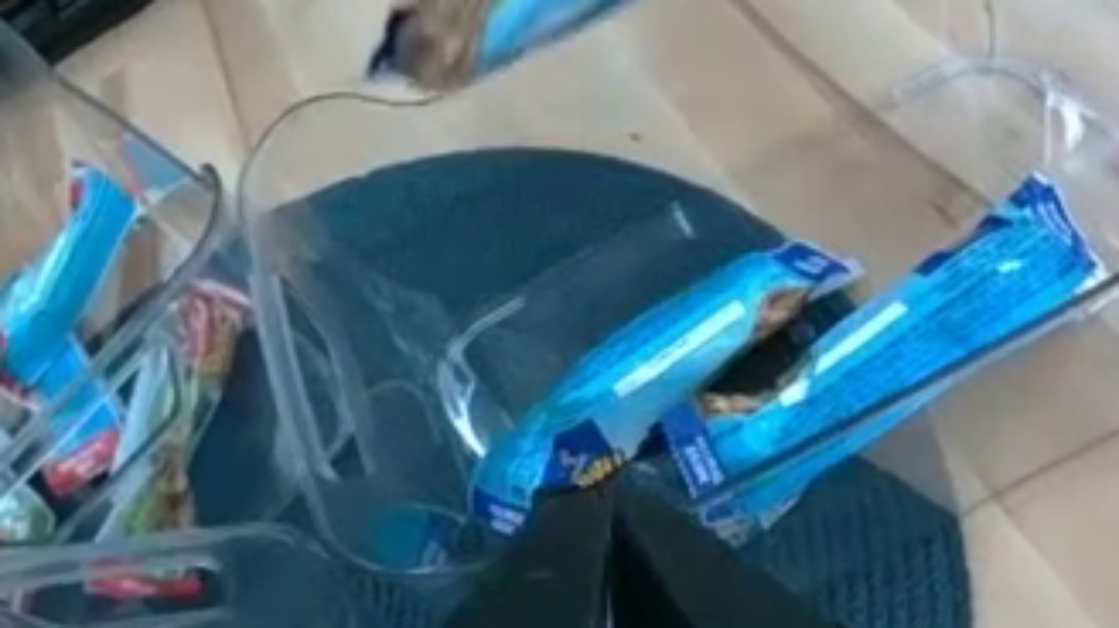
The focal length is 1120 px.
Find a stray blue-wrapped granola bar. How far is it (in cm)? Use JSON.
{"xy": [991, 288], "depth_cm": 29.9}
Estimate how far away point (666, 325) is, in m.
0.33
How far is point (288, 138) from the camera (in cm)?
50.9
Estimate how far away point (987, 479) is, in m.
0.30
